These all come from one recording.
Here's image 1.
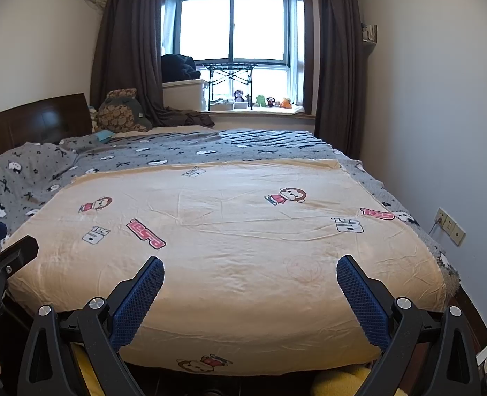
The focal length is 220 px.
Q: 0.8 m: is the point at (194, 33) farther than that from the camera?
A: Yes
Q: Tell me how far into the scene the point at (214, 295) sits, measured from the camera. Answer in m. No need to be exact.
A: 0.3
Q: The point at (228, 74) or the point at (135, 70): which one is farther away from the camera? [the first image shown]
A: point at (228, 74)
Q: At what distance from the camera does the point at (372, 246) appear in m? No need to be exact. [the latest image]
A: 0.4
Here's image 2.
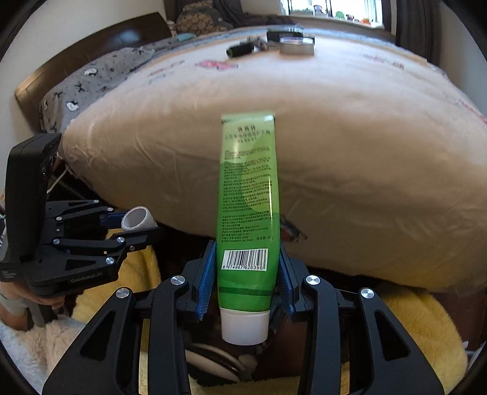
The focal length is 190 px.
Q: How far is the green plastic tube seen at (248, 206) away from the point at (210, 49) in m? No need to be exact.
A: 0.6
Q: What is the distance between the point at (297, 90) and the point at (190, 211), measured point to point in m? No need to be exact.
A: 0.2
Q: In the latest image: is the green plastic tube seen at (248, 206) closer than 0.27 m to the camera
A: Yes
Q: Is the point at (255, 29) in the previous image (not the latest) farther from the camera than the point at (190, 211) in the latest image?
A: Yes
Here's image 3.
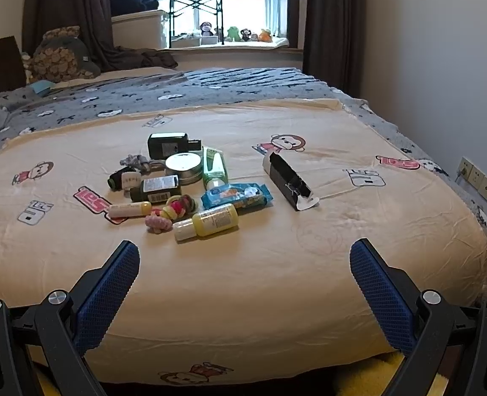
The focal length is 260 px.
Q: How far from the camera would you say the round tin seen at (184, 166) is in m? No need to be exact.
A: 0.4
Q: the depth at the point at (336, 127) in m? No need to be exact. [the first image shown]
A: 1.7
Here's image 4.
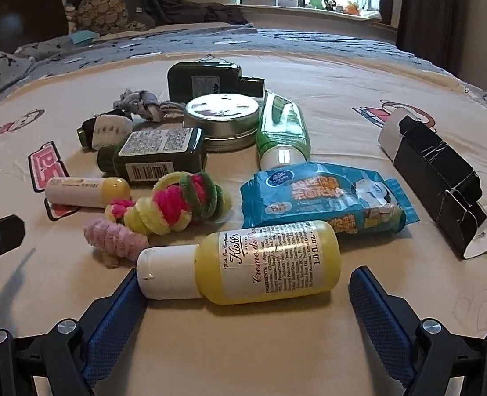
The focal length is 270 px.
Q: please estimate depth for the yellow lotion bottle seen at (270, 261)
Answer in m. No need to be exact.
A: 0.1
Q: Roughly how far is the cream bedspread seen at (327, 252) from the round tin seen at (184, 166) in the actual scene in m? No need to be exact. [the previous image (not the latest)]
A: 0.3
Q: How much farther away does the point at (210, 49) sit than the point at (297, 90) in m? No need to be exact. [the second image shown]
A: 0.3
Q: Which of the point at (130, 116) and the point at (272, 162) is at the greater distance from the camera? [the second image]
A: point at (130, 116)
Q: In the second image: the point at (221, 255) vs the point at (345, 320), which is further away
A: point at (221, 255)
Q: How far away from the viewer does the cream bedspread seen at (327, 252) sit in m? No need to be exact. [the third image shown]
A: 0.3
